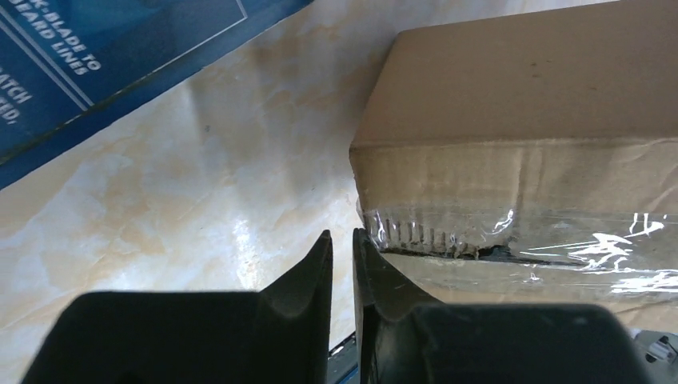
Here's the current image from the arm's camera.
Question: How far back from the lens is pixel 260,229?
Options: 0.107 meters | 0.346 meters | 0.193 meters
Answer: 0.193 meters

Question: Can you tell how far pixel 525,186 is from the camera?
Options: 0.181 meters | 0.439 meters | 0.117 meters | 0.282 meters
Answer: 0.117 meters

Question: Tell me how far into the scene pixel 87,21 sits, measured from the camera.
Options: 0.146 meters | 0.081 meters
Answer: 0.081 meters

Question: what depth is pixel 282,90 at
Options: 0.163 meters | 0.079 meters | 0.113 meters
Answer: 0.163 meters

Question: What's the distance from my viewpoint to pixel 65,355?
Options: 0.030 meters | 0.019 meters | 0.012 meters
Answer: 0.030 meters

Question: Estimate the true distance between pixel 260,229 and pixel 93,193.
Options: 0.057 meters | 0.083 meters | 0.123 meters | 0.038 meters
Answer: 0.083 meters

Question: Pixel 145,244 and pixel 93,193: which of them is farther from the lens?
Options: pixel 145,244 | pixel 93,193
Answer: pixel 145,244

